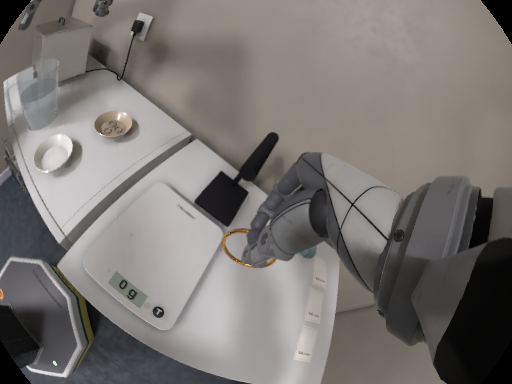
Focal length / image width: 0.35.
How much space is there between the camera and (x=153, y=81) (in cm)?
40.6

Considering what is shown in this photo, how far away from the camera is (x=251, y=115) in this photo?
39.8 cm

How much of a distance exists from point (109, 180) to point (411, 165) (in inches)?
26.48

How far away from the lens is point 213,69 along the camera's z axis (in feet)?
1.15

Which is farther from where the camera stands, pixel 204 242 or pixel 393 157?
pixel 393 157

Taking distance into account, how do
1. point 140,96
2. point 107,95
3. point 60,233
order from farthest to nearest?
point 140,96 > point 107,95 > point 60,233

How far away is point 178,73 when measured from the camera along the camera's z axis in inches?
14.76

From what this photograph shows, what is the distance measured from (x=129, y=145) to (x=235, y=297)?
1.287 feet

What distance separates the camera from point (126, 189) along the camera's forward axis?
309mm

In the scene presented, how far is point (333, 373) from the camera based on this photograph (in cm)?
58.1

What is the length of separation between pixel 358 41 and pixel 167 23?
0.47 m

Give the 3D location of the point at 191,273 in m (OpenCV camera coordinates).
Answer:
(-0.105, 0.133, 0.256)

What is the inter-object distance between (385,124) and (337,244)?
1.258 feet

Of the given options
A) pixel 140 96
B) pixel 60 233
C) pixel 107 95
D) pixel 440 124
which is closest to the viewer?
pixel 60 233

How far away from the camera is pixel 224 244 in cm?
20.3

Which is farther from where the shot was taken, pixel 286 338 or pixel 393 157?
pixel 393 157

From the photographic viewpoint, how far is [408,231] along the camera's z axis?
1.49 inches

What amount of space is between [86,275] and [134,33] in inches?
24.33

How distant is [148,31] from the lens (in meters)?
0.30

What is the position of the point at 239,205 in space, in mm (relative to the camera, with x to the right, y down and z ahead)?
(-38, 31, 406)

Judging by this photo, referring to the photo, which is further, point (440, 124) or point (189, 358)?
point (440, 124)

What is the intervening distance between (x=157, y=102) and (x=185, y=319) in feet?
1.87

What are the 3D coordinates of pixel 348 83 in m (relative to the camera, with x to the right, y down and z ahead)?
(0.189, -0.222, 0.283)
